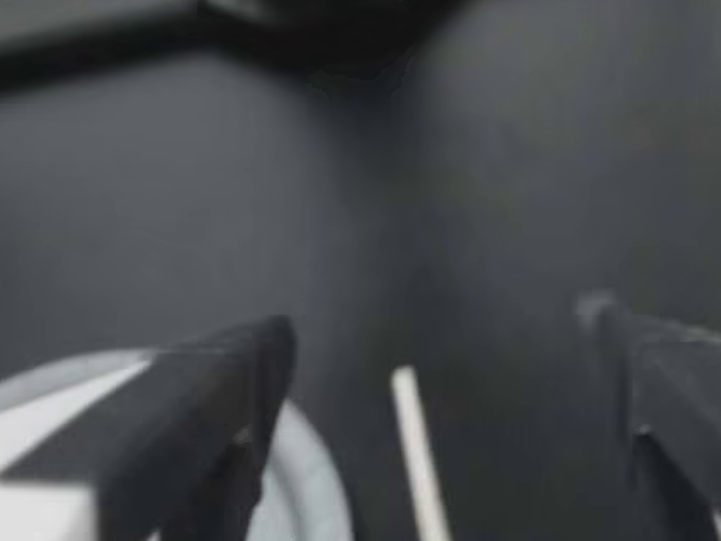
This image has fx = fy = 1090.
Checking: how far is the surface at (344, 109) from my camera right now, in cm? Estimated at 69.3 centimeters.
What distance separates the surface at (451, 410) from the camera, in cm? Maybe 52.9 centimeters.
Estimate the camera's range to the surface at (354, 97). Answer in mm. It's 699 millimeters away.
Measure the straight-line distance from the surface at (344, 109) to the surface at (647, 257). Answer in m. That's roughly 0.228 meters.
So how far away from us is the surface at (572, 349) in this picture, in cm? Approximately 53.5 centimeters.
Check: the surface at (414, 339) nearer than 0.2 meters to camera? no
